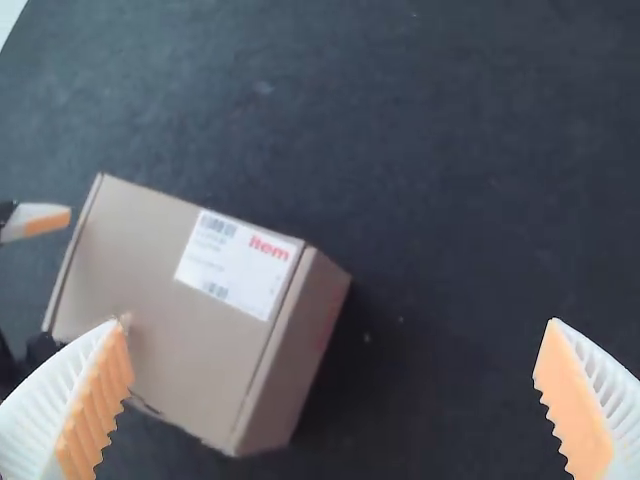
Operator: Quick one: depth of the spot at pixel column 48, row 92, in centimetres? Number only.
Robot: 54.0
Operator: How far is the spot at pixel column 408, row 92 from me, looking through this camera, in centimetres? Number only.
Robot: 41.2
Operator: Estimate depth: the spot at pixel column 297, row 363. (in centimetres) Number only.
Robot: 33.1
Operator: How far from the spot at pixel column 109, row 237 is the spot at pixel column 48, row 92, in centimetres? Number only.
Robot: 32.4
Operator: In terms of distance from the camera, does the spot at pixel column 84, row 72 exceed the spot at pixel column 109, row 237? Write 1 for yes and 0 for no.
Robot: 1
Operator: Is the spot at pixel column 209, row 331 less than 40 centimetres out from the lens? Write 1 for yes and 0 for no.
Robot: 1
